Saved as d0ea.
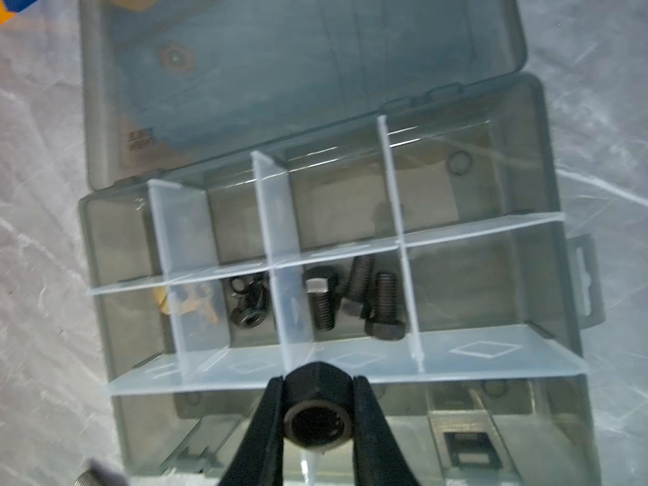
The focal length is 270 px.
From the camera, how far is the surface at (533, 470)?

151 millimeters

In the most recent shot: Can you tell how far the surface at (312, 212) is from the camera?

205 millimeters

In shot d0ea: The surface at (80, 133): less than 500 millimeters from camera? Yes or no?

Yes

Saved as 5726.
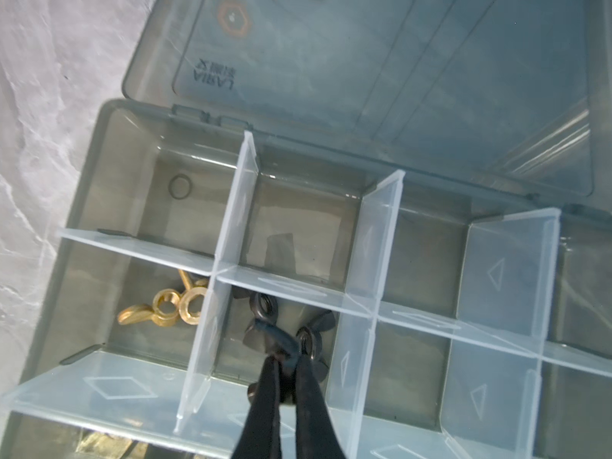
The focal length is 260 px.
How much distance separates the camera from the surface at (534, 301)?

127 millimeters

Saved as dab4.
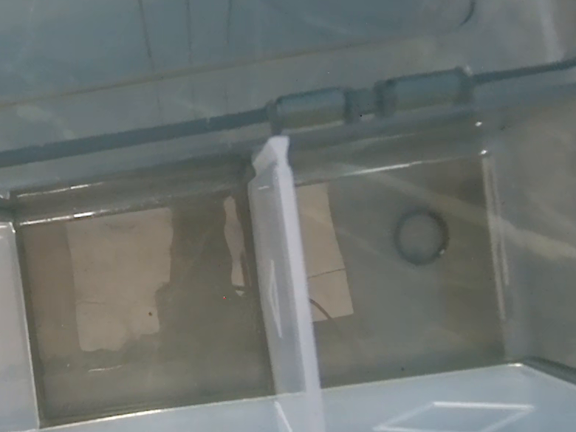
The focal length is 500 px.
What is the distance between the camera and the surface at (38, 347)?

135 millimeters

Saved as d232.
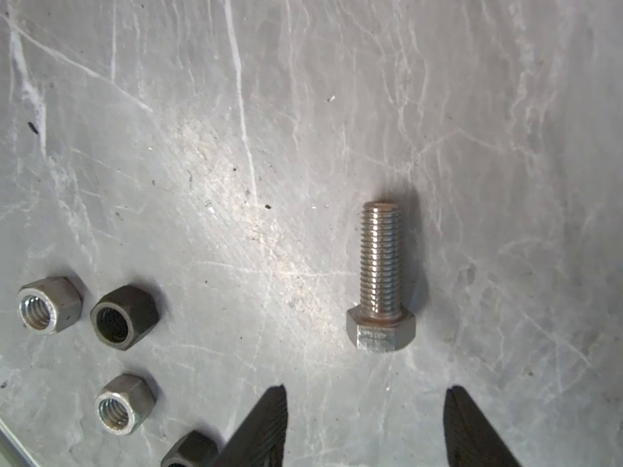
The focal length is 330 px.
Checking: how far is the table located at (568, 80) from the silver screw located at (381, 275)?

89 millimeters

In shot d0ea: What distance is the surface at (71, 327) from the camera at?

271 millimeters

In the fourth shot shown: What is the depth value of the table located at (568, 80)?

96 millimeters

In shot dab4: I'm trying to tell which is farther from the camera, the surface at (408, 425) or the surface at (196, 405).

The surface at (196, 405)

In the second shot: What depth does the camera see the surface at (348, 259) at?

172 millimeters

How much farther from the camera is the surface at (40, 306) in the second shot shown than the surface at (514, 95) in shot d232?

50 millimeters

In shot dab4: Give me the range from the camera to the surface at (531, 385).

142 millimeters

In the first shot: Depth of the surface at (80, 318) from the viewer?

268 millimeters

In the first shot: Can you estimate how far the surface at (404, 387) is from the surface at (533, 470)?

76 millimeters

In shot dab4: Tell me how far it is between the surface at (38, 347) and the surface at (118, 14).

97 millimeters

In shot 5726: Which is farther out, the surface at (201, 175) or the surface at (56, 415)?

The surface at (201, 175)

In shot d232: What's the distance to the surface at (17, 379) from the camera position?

226 millimeters

